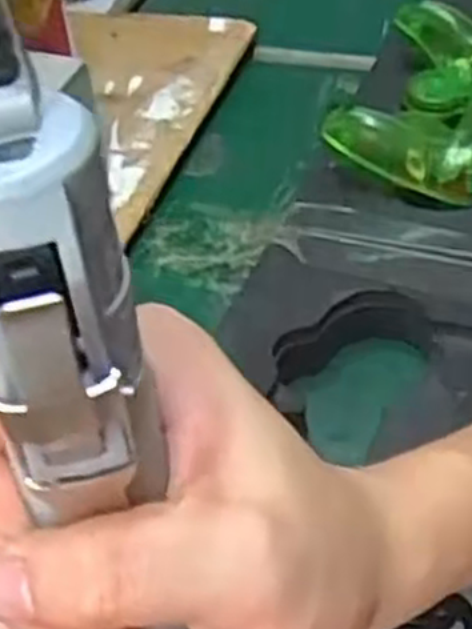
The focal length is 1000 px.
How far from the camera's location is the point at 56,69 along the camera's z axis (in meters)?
0.540

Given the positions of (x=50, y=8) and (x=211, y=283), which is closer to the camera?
(x=211, y=283)

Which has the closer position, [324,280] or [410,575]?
[410,575]

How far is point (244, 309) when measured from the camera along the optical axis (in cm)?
48.0

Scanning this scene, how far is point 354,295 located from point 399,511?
0.739ft

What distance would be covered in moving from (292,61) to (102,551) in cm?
56.5

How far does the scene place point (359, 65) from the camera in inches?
27.00

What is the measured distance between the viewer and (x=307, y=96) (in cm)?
66.4

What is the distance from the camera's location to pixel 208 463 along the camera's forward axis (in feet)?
0.711

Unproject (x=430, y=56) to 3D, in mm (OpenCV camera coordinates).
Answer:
(117, -155, 596)

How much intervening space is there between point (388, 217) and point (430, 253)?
0.033 metres

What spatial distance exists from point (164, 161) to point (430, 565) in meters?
0.389

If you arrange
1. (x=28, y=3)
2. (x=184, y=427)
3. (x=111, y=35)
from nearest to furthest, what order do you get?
(x=184, y=427) → (x=28, y=3) → (x=111, y=35)

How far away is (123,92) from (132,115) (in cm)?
2.9

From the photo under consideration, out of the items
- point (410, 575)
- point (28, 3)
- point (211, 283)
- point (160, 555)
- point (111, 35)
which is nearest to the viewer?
point (160, 555)

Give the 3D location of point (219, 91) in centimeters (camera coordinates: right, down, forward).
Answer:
(-1.1, -15.0, 66.0)

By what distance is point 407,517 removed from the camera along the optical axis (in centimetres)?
26.1

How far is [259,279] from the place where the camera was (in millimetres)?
497

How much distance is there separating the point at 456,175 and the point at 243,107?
193mm

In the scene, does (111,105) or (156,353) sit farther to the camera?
(111,105)

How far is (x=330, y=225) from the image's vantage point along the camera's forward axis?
1.683ft

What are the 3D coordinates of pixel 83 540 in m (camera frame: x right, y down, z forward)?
(-0.029, 0.042, 0.190)

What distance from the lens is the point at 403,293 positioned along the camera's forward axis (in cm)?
47.4
